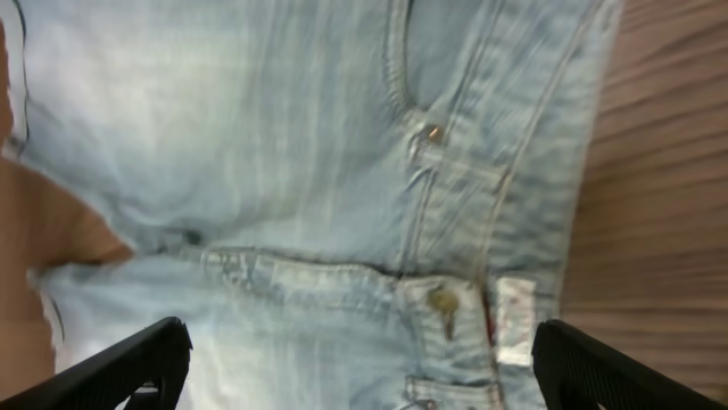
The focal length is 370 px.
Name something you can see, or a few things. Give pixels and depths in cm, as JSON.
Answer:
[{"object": "white label", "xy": [512, 325], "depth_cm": 20.3}, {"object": "waistband button", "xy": [443, 301], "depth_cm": 21.9}]

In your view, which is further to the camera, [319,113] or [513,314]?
[319,113]

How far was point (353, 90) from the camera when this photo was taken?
0.223m

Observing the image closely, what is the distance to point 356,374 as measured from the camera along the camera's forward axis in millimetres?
255

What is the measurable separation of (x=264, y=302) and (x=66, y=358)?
1.119 ft

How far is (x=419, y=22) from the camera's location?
200 mm

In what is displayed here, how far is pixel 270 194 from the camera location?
0.264 meters

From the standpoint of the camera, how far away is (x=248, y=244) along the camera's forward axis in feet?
0.919

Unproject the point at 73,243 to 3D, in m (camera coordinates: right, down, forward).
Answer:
(-0.308, 0.043, 0.392)

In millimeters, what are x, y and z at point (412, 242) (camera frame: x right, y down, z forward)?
(31, 23, 222)

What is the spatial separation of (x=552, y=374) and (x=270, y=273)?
8.68 inches

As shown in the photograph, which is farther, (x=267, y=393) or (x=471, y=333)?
(x=267, y=393)

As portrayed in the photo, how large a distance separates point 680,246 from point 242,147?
0.850 ft

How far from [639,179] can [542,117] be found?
51 millimetres

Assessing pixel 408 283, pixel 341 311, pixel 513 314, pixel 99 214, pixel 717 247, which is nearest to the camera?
pixel 717 247

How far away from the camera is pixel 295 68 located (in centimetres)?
23.8

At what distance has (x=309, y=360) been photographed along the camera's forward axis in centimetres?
27.2

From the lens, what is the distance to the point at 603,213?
176 mm
